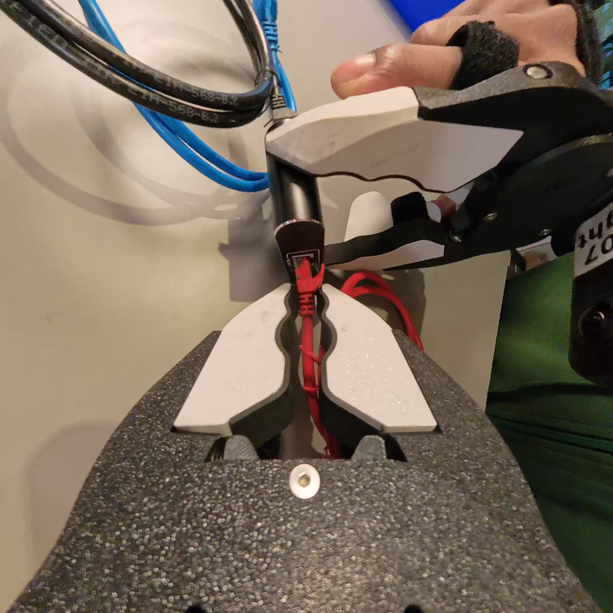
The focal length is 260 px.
| closer one (the surface at 593,595, the surface at 218,301) | surface at 218,301 |
| the surface at 391,6 vs the surface at 546,509 closest | surface at 546,509 |
| the surface at 24,141 depth from viewpoint (millimetres) | 123 |
| distance camera to the surface at 501,119 (millimetres) | 86 |
| 3D distance between the surface at 501,119 and the surface at 593,595 (millimetres) | 316 |
| the surface at 74,245 depth estimate (millimetres) | 126 |
